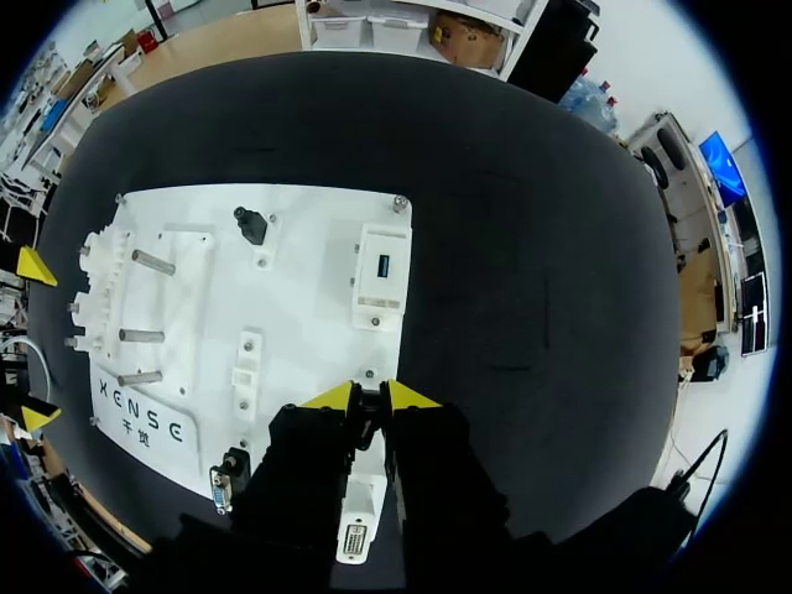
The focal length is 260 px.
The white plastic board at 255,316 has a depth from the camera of 15 cm.
